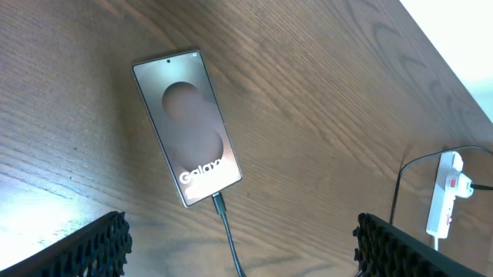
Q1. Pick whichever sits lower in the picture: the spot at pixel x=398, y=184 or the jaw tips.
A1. the jaw tips

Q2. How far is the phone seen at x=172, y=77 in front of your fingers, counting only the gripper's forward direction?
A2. 20 cm

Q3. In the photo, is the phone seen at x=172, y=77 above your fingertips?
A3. yes

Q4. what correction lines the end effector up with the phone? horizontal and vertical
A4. left: 8 cm, up: 1 cm

